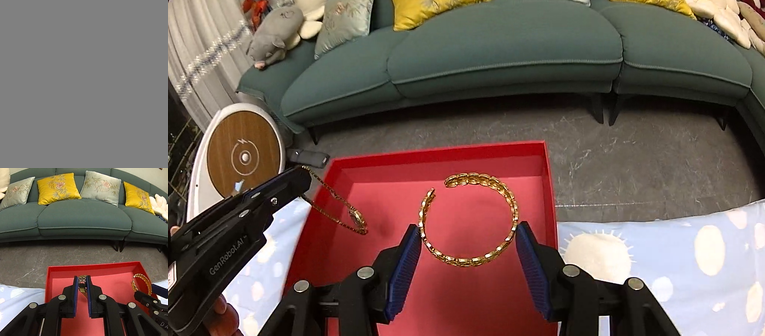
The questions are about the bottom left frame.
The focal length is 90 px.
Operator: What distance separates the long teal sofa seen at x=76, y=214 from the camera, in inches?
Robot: 24.3in or so.
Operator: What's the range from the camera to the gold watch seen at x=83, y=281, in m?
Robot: I'd say 0.118m.
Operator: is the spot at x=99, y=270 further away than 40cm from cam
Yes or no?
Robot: no
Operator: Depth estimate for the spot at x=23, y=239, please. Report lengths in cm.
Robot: It's roughly 67.1cm from the lens.
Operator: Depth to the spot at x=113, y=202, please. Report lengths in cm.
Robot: 87.5cm, roughly.
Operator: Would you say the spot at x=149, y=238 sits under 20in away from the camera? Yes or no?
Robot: no
